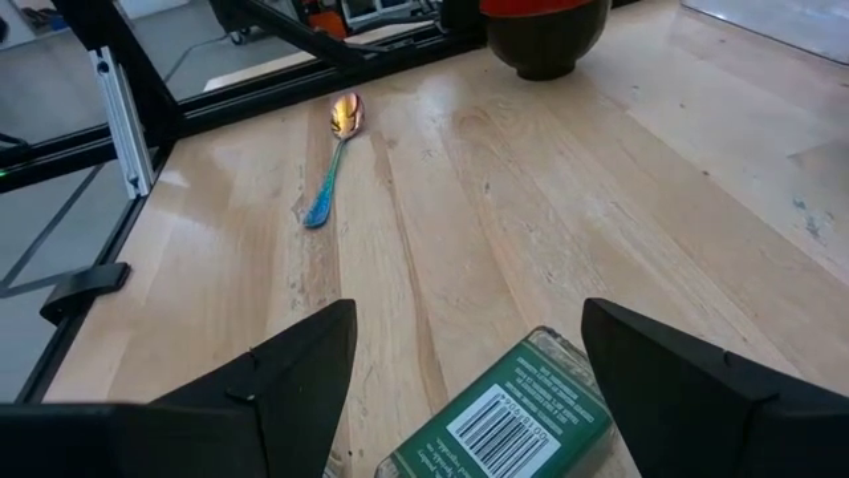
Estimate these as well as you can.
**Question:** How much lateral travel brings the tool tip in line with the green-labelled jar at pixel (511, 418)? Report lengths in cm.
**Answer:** 1.7 cm to the right

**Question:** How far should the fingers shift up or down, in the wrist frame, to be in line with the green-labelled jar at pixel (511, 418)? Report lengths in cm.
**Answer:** 4.7 cm down

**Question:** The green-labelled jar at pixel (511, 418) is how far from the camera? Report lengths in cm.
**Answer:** 13.9 cm

